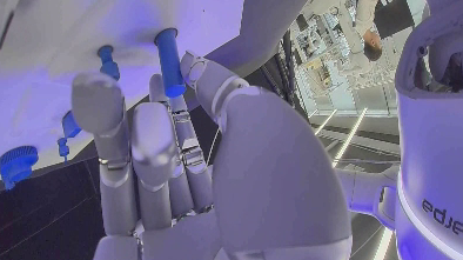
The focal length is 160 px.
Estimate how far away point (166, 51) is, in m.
0.113
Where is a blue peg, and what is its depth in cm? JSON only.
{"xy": [168, 62], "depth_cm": 11.4}
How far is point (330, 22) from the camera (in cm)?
247.2
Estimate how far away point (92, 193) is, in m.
0.633
